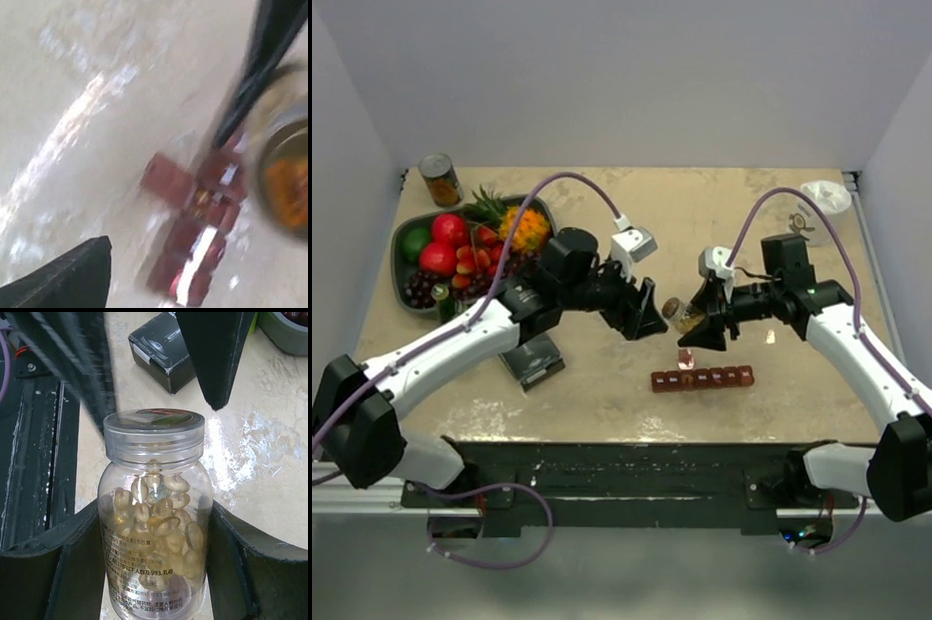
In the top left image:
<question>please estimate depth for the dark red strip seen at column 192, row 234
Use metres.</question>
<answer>approx. 0.334 metres</answer>
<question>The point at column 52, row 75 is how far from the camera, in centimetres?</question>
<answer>approx. 36.4 centimetres</answer>
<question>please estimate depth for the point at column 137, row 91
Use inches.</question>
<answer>approx. 14.8 inches</answer>
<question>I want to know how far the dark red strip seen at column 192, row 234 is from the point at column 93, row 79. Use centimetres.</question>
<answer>approx. 13.9 centimetres</answer>
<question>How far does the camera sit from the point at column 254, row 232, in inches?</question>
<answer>approx. 14.6 inches</answer>
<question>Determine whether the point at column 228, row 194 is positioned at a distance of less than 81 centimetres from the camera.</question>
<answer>yep</answer>
